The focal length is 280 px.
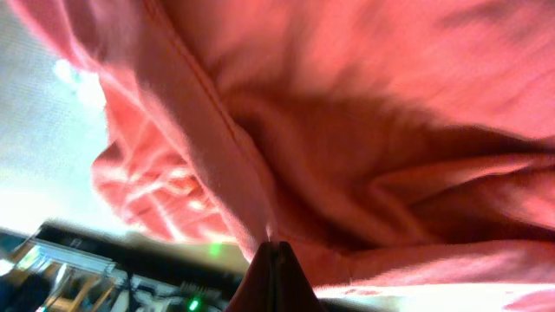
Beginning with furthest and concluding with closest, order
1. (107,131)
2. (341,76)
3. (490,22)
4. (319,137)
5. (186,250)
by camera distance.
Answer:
(186,250)
(107,131)
(319,137)
(341,76)
(490,22)

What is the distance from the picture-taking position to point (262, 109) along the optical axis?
0.424 ft

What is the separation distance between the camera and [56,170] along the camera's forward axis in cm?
23.2

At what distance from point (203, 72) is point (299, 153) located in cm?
5.9

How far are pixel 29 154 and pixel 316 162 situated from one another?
0.765ft

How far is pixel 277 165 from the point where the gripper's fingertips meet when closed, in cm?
5.6

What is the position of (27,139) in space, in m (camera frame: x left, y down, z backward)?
(0.189, -0.013, -0.209)

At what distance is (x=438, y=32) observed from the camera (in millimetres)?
96

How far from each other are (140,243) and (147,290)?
0.06m

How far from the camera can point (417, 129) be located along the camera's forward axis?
0.424ft

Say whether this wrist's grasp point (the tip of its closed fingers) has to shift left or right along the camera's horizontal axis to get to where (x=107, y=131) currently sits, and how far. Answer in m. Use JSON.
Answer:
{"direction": "left", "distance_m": 0.102}

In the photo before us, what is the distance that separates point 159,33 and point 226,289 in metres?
0.28

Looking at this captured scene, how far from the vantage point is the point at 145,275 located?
0.31 metres

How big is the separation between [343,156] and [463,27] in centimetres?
7.1

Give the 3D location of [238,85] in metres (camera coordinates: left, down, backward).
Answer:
(0.018, -0.032, -0.126)

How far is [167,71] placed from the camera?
0.387 feet

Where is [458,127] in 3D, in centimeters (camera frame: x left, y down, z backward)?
(-8.0, -1.3, -12.5)

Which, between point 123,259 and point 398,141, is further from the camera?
point 123,259

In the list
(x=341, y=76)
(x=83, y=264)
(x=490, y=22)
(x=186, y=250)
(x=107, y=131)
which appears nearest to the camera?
(x=490, y=22)

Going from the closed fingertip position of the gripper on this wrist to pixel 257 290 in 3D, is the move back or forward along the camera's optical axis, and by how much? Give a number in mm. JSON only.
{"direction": "back", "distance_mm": 32}

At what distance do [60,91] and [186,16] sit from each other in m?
0.11

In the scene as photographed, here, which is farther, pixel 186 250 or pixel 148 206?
pixel 186 250

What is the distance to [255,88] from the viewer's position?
126 mm

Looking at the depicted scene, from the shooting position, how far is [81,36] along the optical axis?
117 mm

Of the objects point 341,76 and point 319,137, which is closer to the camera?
point 341,76

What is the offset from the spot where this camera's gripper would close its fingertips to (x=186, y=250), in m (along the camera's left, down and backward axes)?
(0.096, 0.066, -0.202)

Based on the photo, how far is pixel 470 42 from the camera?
9.7 centimetres
